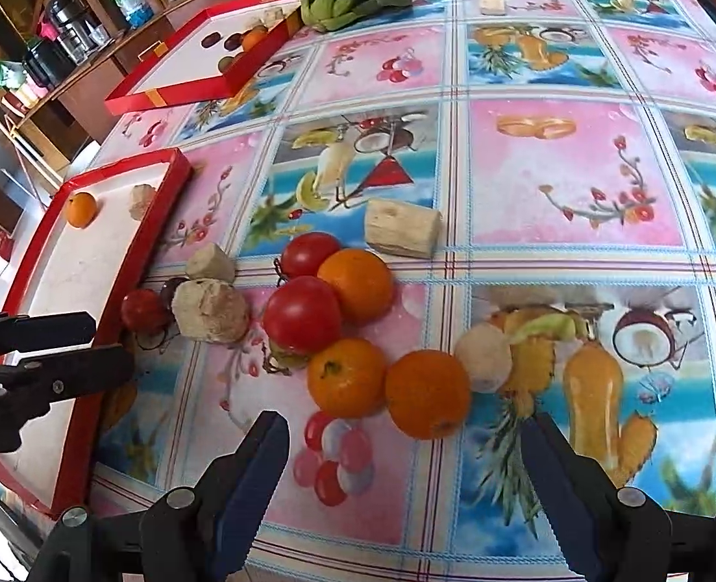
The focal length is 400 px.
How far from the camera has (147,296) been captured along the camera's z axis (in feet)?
0.753

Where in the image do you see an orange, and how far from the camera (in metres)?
(428, 393), 0.143 metres

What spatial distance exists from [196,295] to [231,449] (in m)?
0.081

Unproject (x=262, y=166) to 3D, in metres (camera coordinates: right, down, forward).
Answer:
(-0.075, -0.095, 0.291)

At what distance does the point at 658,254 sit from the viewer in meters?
0.167

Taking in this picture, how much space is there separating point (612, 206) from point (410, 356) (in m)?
0.147

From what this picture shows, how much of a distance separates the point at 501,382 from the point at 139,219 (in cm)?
30.2

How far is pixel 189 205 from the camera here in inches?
11.84

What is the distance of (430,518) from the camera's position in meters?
0.145

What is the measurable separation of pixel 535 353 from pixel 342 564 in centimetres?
13.0

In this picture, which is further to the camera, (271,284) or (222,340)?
(271,284)

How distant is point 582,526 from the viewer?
0.204ft

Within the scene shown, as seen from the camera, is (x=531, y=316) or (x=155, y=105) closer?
(x=531, y=316)

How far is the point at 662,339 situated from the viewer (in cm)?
14.8

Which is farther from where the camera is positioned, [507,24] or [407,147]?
[507,24]

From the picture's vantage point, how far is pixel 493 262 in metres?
0.195

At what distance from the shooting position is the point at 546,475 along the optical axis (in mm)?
84

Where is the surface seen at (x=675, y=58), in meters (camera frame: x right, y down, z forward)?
(0.284, -0.226, 0.235)
